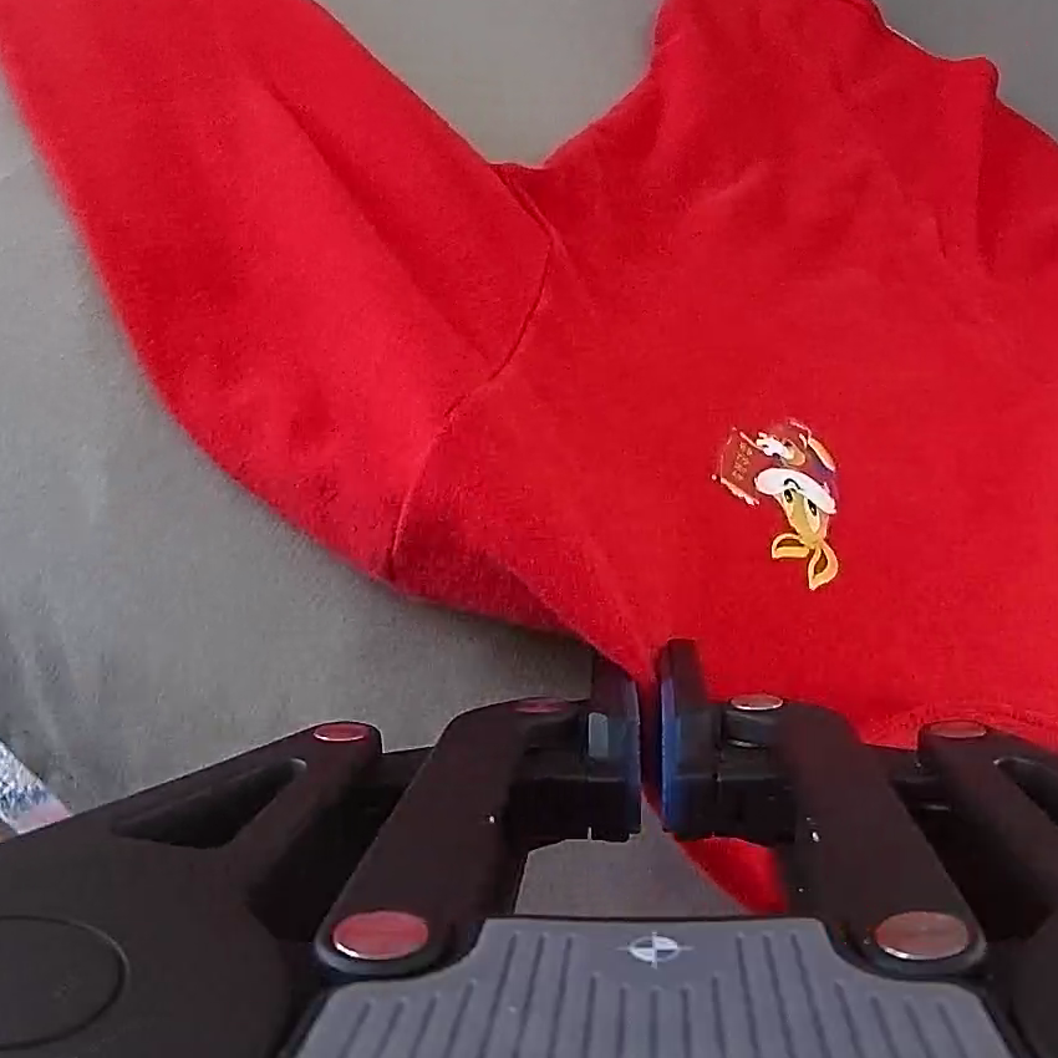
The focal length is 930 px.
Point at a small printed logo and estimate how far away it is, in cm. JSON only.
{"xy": [782, 463], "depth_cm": 24.5}
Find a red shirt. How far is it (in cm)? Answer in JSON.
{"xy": [817, 374], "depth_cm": 28.4}
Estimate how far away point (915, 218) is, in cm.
39.2
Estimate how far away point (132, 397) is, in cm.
16.7
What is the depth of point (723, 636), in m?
0.197
